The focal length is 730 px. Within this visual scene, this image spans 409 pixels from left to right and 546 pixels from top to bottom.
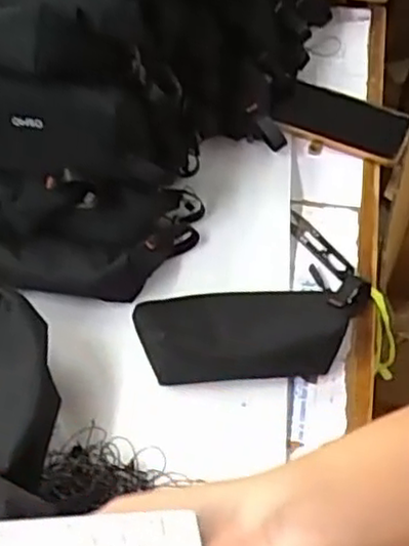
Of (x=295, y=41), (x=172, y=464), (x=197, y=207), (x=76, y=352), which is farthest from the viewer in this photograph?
(x=295, y=41)

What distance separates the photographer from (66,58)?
611 mm

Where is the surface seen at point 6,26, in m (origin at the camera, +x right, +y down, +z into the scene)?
(-0.155, -0.194, 0.603)

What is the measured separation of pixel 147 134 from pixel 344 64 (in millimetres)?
317

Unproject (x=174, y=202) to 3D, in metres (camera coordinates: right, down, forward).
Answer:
(-0.028, -0.068, 0.724)

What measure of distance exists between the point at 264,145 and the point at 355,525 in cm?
55.0

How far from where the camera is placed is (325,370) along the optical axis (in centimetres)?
62.6

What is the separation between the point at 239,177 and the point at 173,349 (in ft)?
0.764

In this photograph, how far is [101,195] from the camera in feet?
2.188

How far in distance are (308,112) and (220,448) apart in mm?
432

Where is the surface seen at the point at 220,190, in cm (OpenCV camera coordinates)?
(1.7, -8.4, 74.9)

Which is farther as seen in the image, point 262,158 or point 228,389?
point 262,158

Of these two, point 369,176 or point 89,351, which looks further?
point 369,176

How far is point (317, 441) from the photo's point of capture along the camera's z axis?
23.54 inches

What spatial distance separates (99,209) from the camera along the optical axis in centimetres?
67.9

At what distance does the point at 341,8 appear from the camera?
35.46 inches

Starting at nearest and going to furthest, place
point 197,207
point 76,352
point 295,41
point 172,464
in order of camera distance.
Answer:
point 172,464, point 76,352, point 197,207, point 295,41

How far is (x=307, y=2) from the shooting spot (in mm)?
872

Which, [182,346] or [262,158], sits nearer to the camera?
[182,346]

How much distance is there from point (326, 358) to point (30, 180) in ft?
1.012

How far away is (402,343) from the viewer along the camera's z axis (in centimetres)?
82.4

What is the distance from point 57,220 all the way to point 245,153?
213 mm

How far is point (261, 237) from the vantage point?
28.34 inches
